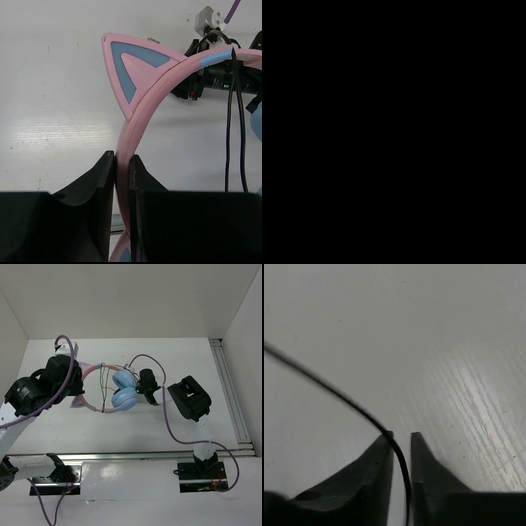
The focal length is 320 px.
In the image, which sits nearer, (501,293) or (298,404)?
(501,293)

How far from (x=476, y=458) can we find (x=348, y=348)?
0.118 meters

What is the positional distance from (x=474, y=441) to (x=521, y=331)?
6.7 centimetres

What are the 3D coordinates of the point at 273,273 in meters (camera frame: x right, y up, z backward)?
(-0.113, 0.113, -0.300)

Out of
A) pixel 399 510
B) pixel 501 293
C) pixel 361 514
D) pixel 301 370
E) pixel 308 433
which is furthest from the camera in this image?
pixel 301 370

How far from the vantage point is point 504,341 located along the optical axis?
0.173m

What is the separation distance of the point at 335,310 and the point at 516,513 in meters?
0.232

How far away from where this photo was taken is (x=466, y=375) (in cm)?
17.5

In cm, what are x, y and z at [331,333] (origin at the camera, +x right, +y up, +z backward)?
(-4.7, 4.5, -23.5)

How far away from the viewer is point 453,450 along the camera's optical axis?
0.529 ft

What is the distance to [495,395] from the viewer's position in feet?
0.534

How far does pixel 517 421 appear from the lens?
0.500ft

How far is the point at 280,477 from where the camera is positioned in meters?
0.203

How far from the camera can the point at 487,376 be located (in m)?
0.169

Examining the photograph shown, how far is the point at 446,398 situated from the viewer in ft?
0.571

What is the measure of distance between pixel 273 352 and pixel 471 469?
0.182m

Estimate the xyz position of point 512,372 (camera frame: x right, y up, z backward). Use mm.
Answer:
(62, 12, -163)

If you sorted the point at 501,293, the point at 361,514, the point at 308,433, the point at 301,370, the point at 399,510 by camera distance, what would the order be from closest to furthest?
the point at 361,514
the point at 399,510
the point at 501,293
the point at 308,433
the point at 301,370

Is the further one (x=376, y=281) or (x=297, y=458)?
(x=376, y=281)

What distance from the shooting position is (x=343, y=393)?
0.207m

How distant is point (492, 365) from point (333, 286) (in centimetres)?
15.0

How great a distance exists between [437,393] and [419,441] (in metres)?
0.059

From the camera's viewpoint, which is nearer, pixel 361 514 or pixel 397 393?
pixel 361 514
